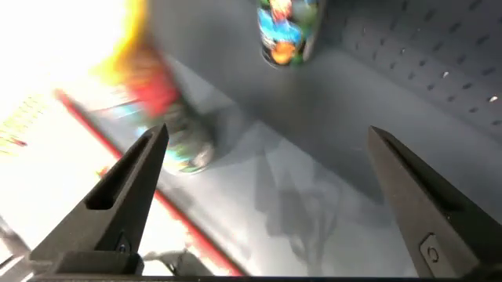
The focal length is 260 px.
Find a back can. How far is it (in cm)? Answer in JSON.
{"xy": [290, 31], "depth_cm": 30.0}
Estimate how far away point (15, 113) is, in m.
0.38
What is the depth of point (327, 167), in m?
0.31
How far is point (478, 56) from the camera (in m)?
0.25
